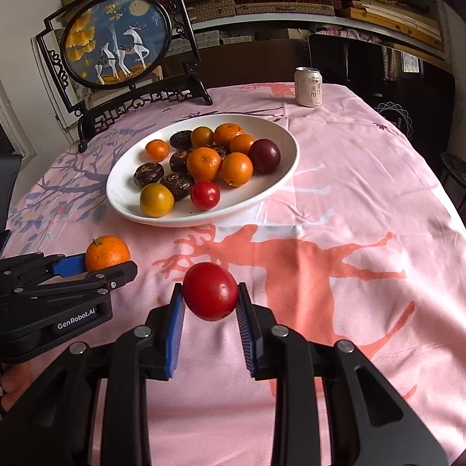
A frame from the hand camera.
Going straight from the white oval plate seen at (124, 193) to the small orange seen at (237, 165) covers 15.1 centimeters.
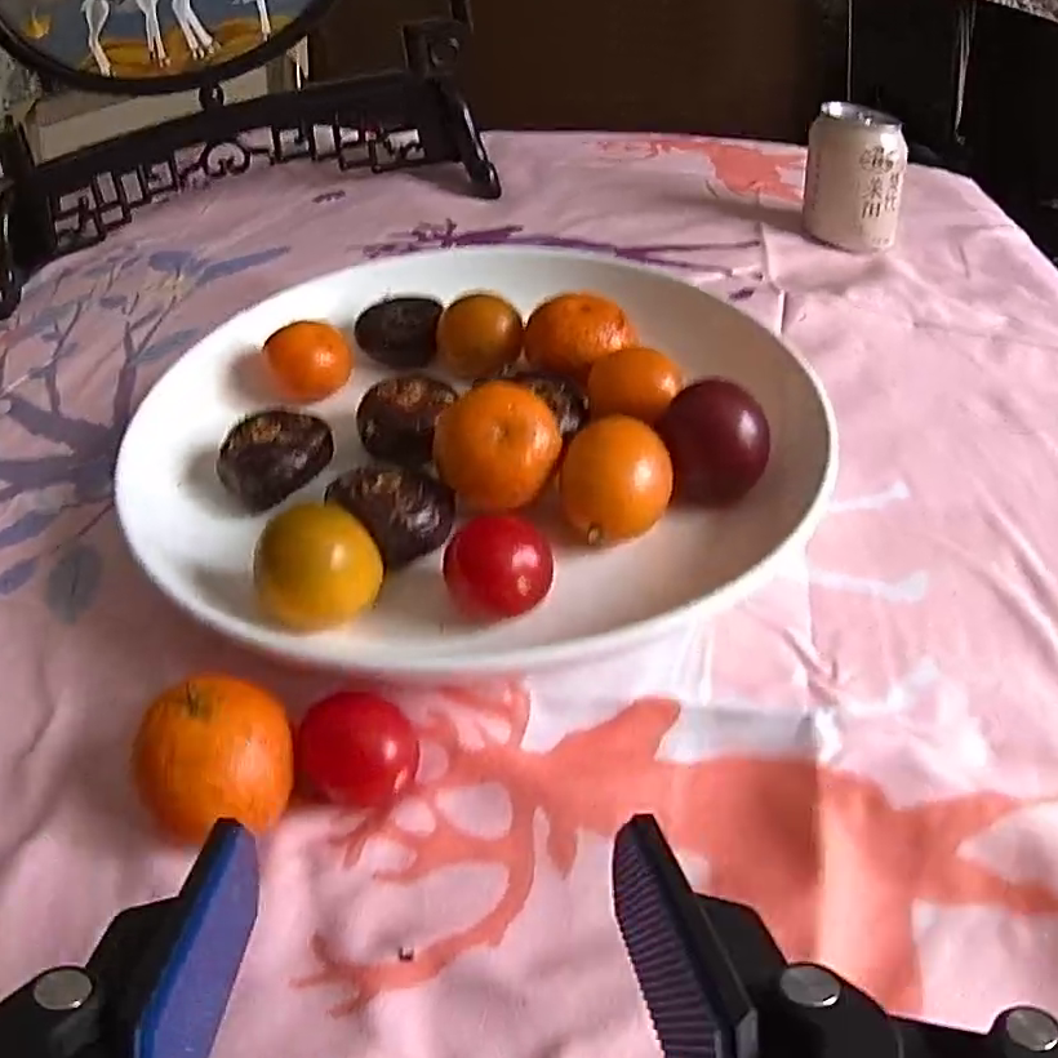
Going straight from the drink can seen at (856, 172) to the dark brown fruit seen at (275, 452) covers 38.6 centimeters.
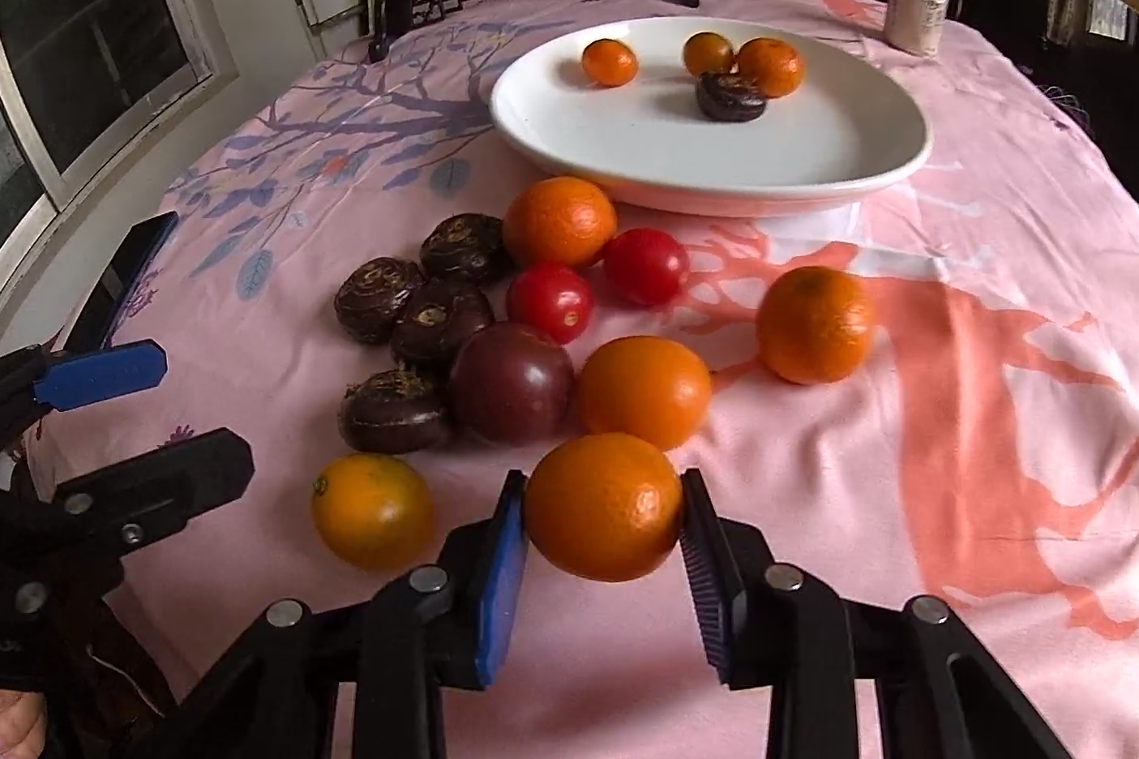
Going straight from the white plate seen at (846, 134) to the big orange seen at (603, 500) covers 26.6 centimeters.
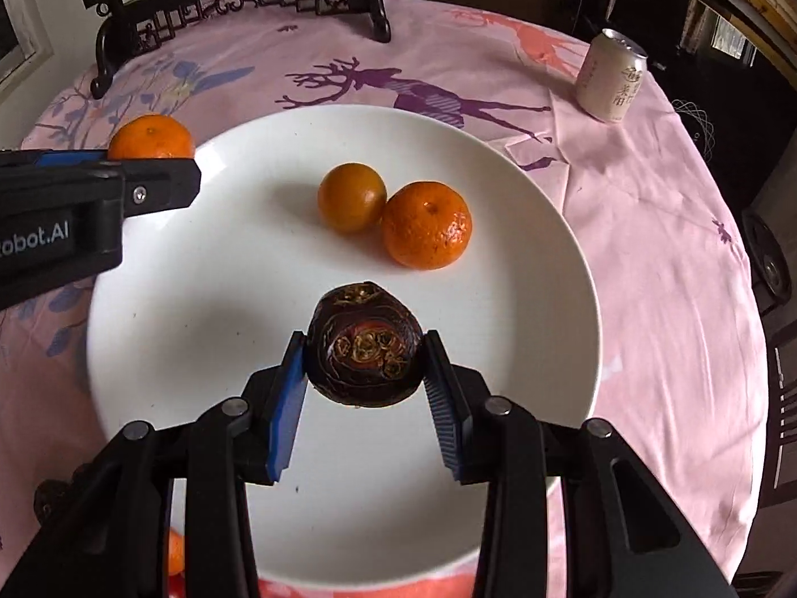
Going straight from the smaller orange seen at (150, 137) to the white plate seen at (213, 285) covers 9.2 centimeters.
